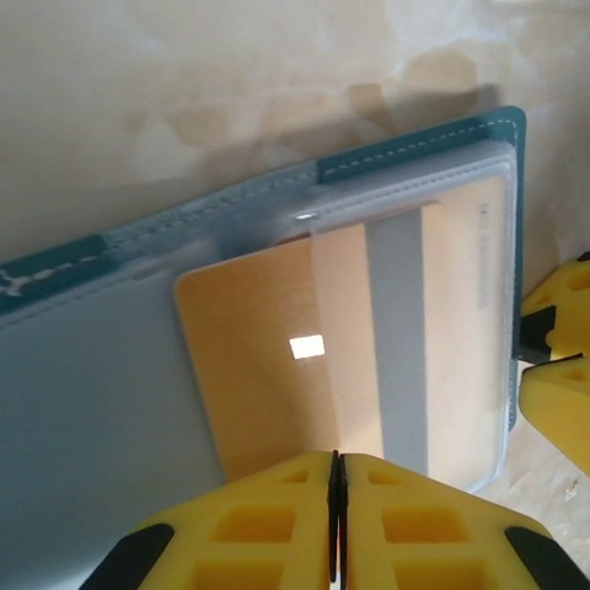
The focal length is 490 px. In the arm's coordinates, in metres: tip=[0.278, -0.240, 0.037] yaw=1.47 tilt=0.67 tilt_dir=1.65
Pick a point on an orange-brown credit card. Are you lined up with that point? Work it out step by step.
Orange-brown credit card: pixel (272, 357)
Spot straight below the gripper: (312, 451)
Error right in the image ≈ -0.007 m
Error up in the image ≈ 0.023 m
Image right, in the arm's axes = (cos(yaw), sin(yaw)) = (cos(1.47), sin(1.47)) = (0.101, 0.995)
Image up, in the arm's axes = (-sin(yaw), cos(yaw)) = (-0.995, 0.101)
Move = error right * image right + error up * image up = -0.007 * (0.101, 0.995) + 0.023 * (-0.995, 0.101) = (-0.024, -0.005) m
Target = tip + move = (0.278, -0.240) + (-0.024, -0.005) = (0.254, -0.245) m
Length of the move = sqrt((-0.024)^2 + (-0.005)^2) = 0.025 m
Lined up (within 0.02 m)? 0.025 >= 0.02, so no
